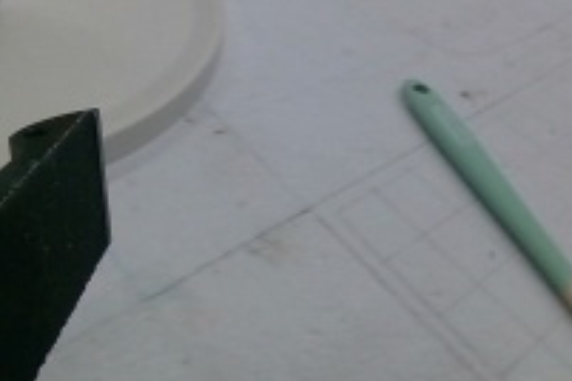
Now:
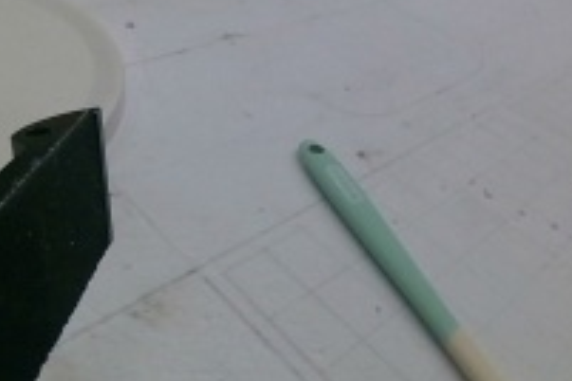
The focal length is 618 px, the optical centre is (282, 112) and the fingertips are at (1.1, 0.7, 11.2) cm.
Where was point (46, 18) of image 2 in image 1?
out of view
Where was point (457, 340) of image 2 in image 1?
out of view
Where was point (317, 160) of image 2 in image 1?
[422, 100]
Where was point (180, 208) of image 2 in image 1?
[289, 147]
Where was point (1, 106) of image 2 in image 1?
[108, 41]
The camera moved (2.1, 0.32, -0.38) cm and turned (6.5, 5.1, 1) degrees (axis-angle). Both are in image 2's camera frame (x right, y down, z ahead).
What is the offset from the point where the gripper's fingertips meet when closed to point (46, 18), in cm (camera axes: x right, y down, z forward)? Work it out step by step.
In image 1: out of view, so can't triangulate
Estimated depth ≈ 31.4 cm
Right of the camera = (x − centre x) × depth / focal length = (46 − 282) × 31.4 / 618 = -12.0 cm
Down from the camera = (y − centre y) × depth / focal length = (18 − 112) × 31.4 / 618 = -4.8 cm
From the fingertips = (right, down, depth) − fingertips = (-12.0, -4.8, 31.4) − (1.1, 0.7, 11.2) = (-13.1, -5.5, 20.2) cm
If I closed now, would that point be between the fingertips? no
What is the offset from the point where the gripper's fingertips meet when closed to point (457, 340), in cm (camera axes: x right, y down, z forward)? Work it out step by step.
In image 1: out of view, so can't triangulate
Estimated depth ≈ 20.0 cm
Right of the camera = (x − centre x) × depth / focal length = (457 − 282) × 20.0 / 618 = 5.7 cm
Down from the camera = (y − centre y) × depth / focal length = (340 − 112) × 20.0 / 618 = 7.4 cm
From the fingertips = (right, down, depth) − fingertips = (5.7, 7.4, 20.0) − (1.1, 0.7, 11.2) = (4.6, 6.7, 8.8) cm
If I closed now, would that point be between the fingertips? no
